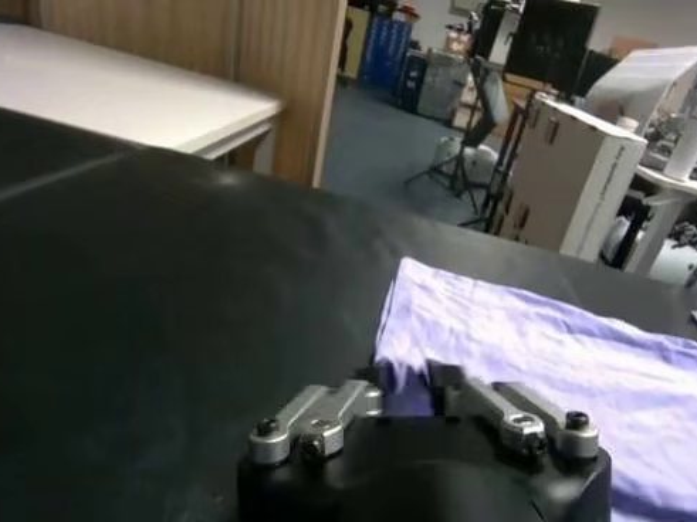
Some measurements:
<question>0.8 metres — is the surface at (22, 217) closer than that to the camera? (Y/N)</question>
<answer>Y</answer>
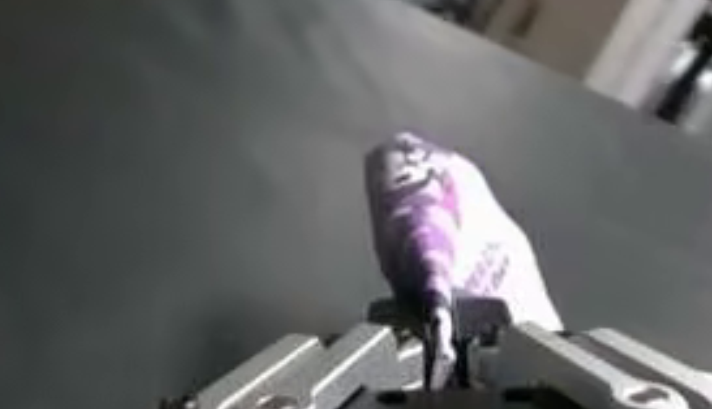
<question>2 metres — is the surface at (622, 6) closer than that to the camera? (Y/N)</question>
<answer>Y</answer>
